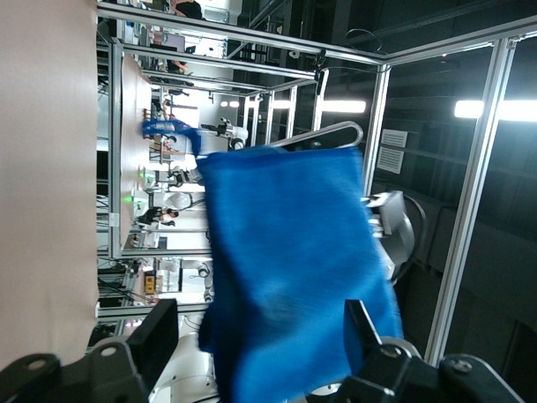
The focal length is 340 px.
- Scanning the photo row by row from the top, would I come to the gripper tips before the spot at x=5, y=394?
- Yes.
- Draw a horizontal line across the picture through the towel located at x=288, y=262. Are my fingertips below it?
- Yes.
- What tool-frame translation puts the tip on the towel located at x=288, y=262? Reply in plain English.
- Roughly 1.4 centimetres right, 2.2 centimetres up and 2.8 centimetres forward.
